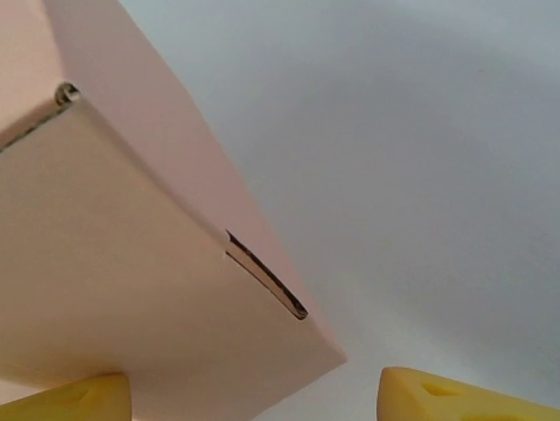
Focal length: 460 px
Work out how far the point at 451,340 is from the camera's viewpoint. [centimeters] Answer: The camera is separated from the point at 451,340 by 20.9 cm.
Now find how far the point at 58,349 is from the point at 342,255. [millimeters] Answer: Measured point to point, the point at 342,255 and the point at 58,349 are 177 mm apart.
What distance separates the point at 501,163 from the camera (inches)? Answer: In this image, the depth of the point at 501,163 is roughly 9.2 in.
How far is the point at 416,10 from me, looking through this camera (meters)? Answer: From the viewpoint of this photo, the point at 416,10 is 0.292 m away.
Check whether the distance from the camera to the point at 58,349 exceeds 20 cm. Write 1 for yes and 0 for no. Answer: 0
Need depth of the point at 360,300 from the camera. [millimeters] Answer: The estimated depth of the point at 360,300 from the camera is 229 mm.
